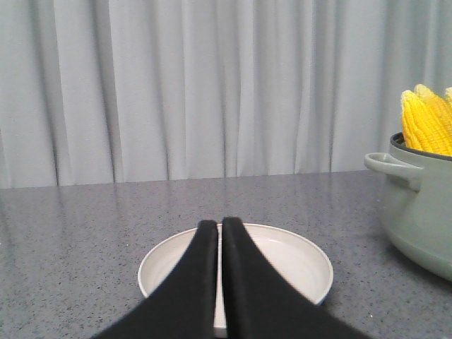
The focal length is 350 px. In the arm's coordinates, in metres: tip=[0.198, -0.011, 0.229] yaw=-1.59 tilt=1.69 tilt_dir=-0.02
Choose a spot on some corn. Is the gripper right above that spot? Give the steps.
Corn: pixel (426, 120)
Where the gripper would land: below the picture
Gap right in the picture ≈ 0.245 m
Gap up in the picture ≈ 0.294 m
Picture right, in the arm's axes = (cos(yaw), sin(yaw)) = (cos(-1.59), sin(-1.59)) = (-0.019, -1.000)
Picture up, in the arm's axes = (-sin(yaw), cos(yaw)) = (1.000, -0.019)
Move = gap right × picture right + gap up × picture up = 0.245 × (-0.019, -1.000) + 0.294 × (1.000, -0.019) = (0.289, -0.251) m
Target = tip + move = (0.198, -0.011) + (0.289, -0.251) = (0.487, -0.262) m
Distance to move = √(0.289² + (-0.251)²) = 0.383 m
Lined up (within 0.02 m)? 0.383 ≥ 0.02, so no
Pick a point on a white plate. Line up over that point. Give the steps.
White plate: pixel (304, 265)
Where the gripper would land: below the picture
Gap right in the picture ≈ 0.091 m
Gap up in the picture ≈ 0.223 m
Picture right, in the arm's axes = (cos(yaw), sin(yaw)) = (cos(-1.59), sin(-1.59)) = (-0.019, -1.000)
Picture up, in the arm's axes = (-sin(yaw), cos(yaw)) = (1.000, -0.019)
Move = gap right × picture right + gap up × picture up = 0.091 × (-0.019, -1.000) + 0.223 × (1.000, -0.019) = (0.221, -0.095) m
Target = tip + move = (0.198, -0.011) + (0.221, -0.095) = (0.419, -0.106) m
Distance to move = √(0.221² + (-0.095)²) = 0.241 m
Lined up before the move (within 0.02 m)? 0.241 ≥ 0.02, so no
